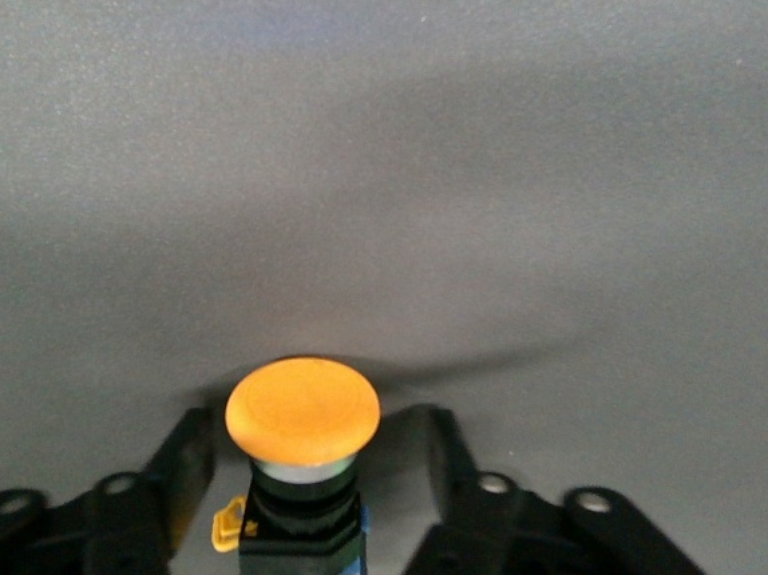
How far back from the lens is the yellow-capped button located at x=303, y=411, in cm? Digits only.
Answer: 13.0
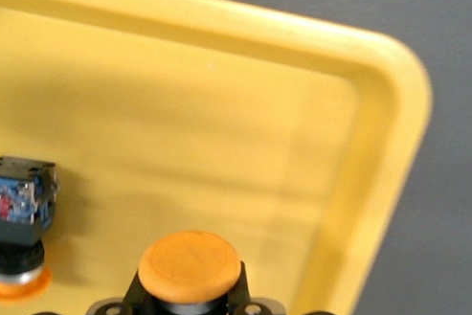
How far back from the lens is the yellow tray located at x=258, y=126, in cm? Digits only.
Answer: 20.7
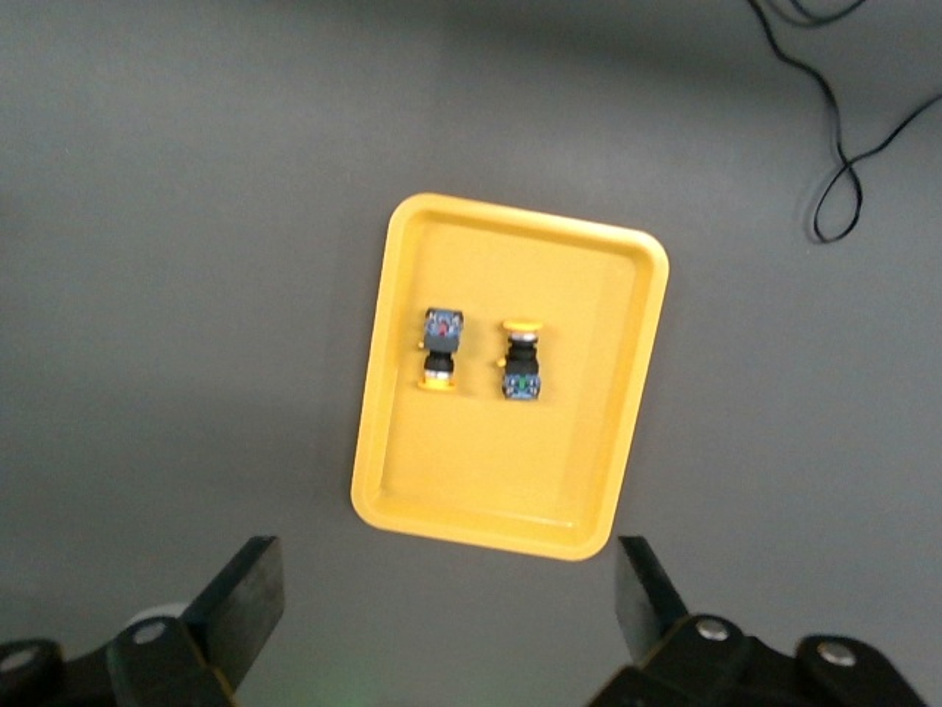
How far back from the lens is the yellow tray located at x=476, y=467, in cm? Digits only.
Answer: 59.3
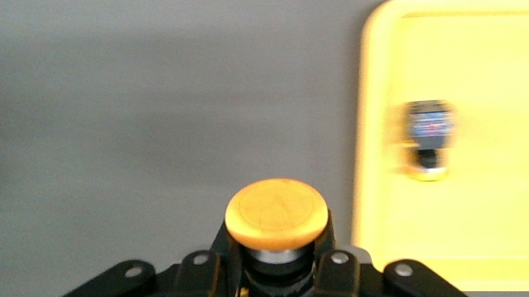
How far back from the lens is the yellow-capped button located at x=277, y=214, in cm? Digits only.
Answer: 13.5
